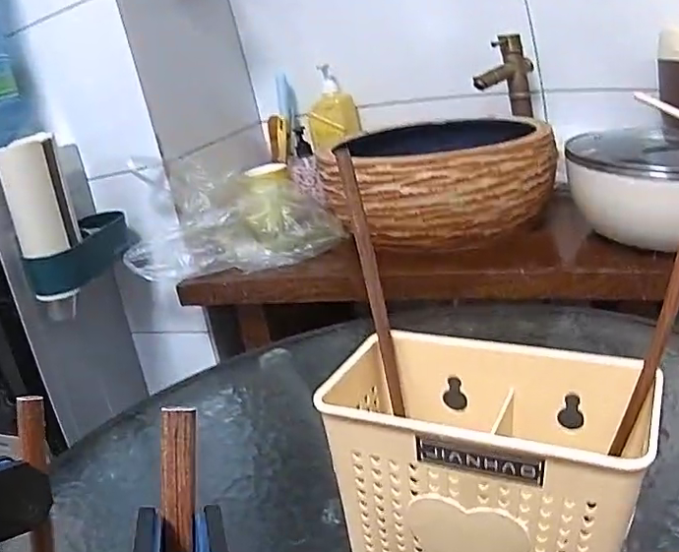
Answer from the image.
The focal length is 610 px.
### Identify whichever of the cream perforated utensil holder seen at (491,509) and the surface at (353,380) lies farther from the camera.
the surface at (353,380)

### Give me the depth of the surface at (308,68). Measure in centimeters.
~120.1 centimeters

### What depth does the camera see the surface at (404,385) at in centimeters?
~30.4 centimeters

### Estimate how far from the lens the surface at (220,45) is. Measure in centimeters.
~113.1 centimeters

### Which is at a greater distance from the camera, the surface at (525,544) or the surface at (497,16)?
the surface at (497,16)

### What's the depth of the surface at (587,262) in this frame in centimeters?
~76.2 centimeters

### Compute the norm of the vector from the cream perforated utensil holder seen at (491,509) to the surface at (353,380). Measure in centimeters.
~8.9 centimeters

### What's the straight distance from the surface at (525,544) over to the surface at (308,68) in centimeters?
~112.0 centimeters

